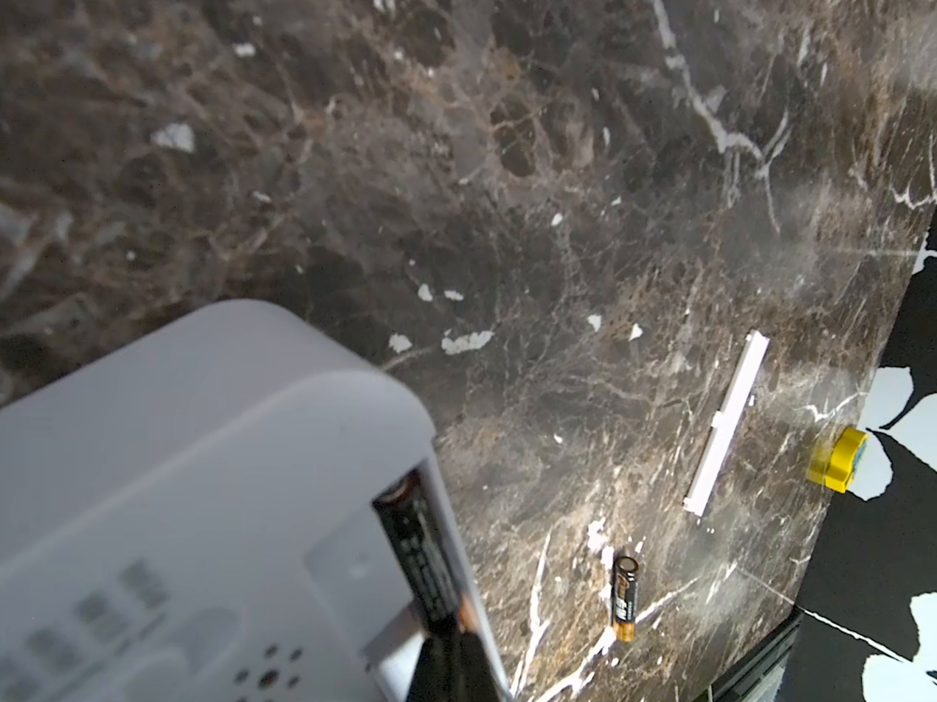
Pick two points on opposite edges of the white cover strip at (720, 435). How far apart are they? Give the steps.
True size ≈ 9.8 cm
Edge pixels: (691, 513), (760, 332)
Size in the image = sqrt((760 - 691)^2 + (513 - 332)^2) = 194 px
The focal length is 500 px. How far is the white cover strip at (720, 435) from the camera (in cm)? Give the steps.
Depth = focal length * true size / size in the image = 500 * 9.8 / 194 = 25.3 cm
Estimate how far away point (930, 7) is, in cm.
30.3
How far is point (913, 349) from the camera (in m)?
0.52
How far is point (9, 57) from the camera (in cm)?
6.8
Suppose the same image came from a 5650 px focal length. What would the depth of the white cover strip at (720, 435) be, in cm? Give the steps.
Depth = focal length * true size / size in the image = 5650 * 9.8 / 194 = 285.4 cm
